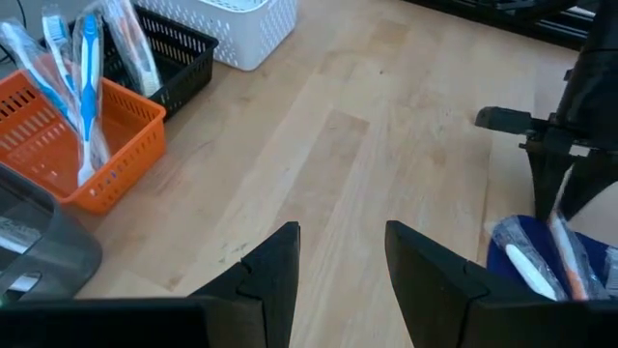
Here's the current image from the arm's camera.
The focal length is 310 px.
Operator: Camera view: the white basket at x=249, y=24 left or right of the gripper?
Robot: left
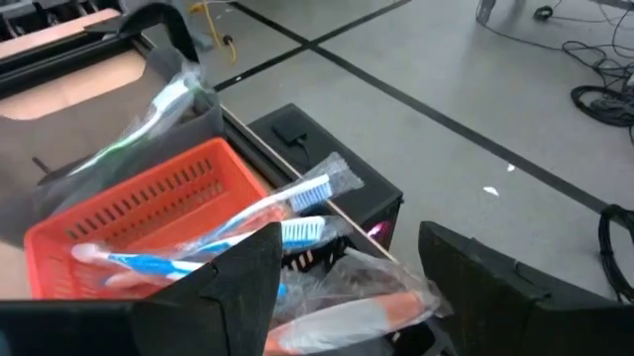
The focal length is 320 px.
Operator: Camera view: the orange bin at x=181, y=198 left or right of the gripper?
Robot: left
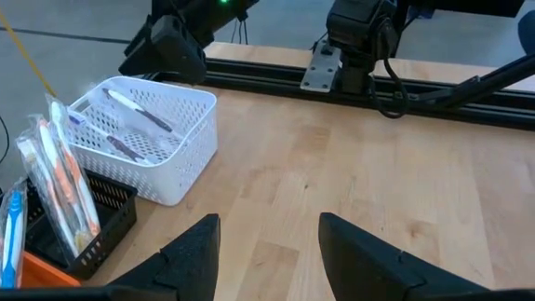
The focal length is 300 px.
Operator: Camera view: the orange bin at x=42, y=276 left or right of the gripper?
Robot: left
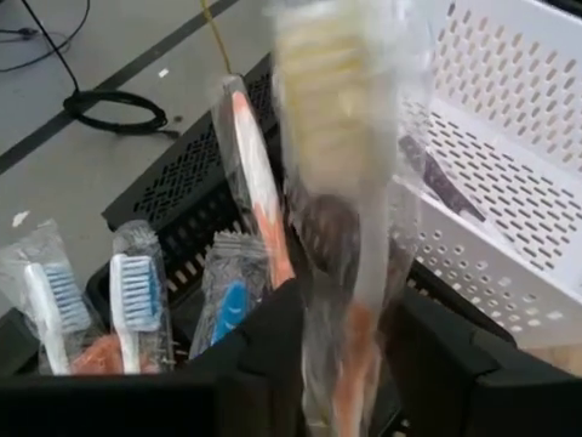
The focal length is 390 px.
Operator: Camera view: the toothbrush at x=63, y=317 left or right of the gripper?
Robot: left
